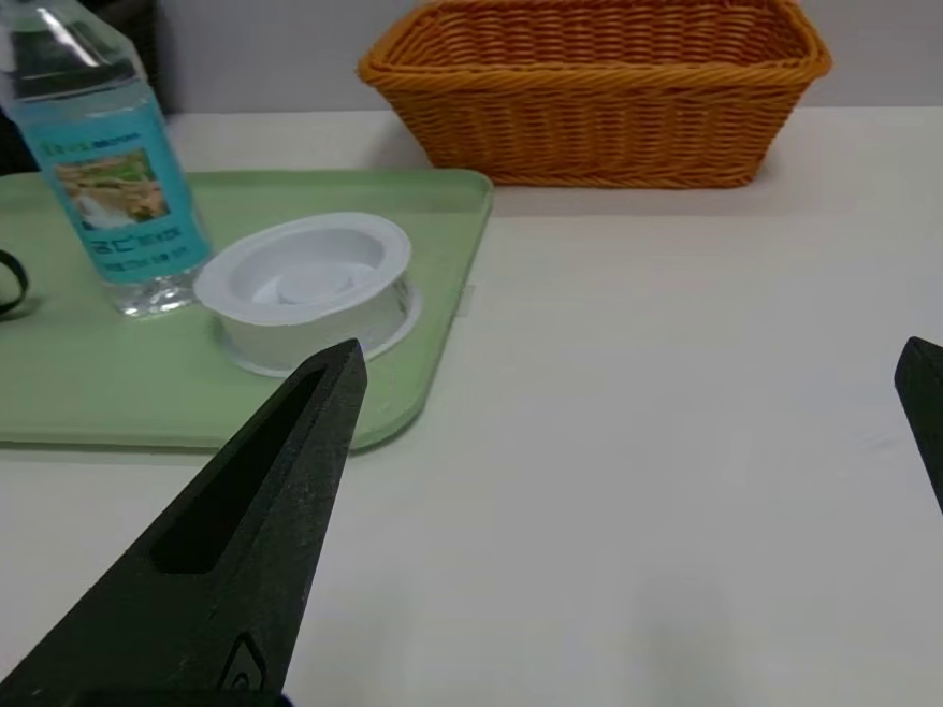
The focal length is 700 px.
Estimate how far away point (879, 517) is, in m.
0.258
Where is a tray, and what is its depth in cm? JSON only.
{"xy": [83, 377], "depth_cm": 33.7}
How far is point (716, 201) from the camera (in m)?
0.460
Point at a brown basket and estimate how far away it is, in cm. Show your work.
Pixel: (550, 92)
Edges: (381, 94), (801, 94)
Span in pixels = 801 - 381 = 420 px
Physical span ≈ 25.4 cm
Distance from the camera = focal length · physical span / span in pixels = 700 · 25.4 / 420 = 42.3 cm
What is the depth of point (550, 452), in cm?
29.0
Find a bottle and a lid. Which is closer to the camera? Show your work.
Bottle: pixel (63, 71), depth ≈ 30.1 cm
Lid: pixel (317, 264), depth ≈ 37.4 cm
Compare the depths: 30.1 < 37.4
Closer: bottle
